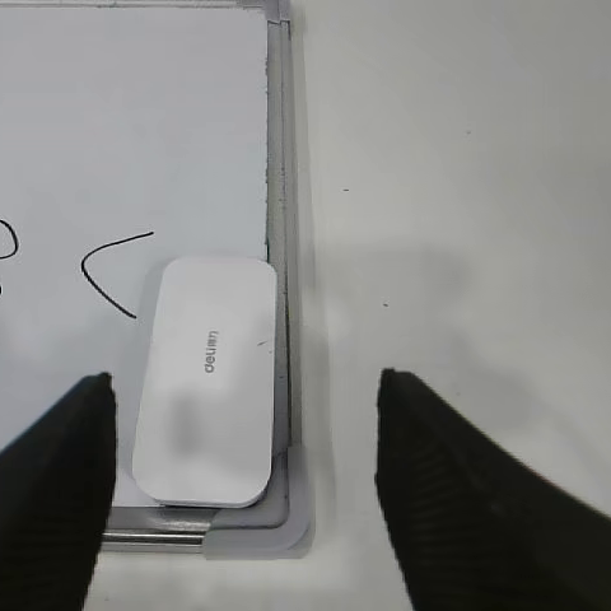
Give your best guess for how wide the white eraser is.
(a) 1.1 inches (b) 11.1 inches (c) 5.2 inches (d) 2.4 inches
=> d
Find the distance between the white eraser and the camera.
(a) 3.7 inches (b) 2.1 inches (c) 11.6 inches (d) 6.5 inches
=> c
